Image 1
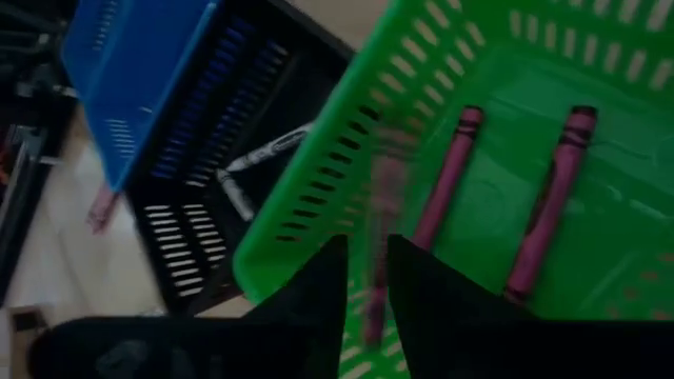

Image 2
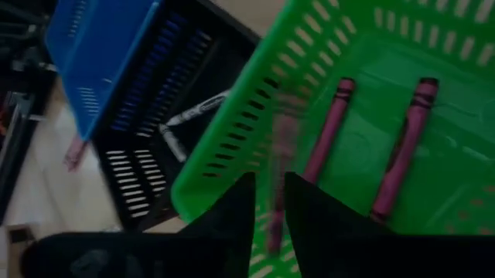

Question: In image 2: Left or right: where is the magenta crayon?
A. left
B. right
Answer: B

